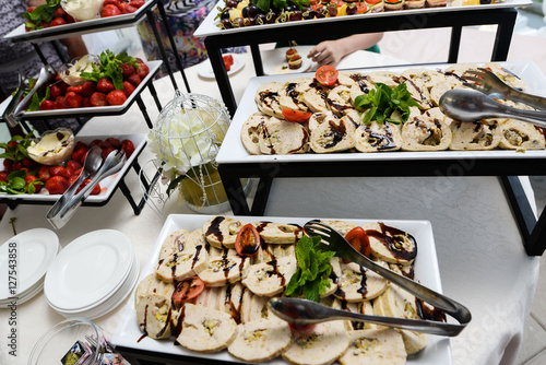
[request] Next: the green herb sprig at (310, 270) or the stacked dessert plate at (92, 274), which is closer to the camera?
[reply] The green herb sprig
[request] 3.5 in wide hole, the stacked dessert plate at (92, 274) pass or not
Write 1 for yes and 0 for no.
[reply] 0
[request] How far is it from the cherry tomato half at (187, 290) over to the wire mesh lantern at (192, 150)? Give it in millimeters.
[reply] 226 mm
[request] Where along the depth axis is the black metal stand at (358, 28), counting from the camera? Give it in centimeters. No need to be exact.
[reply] 63 cm
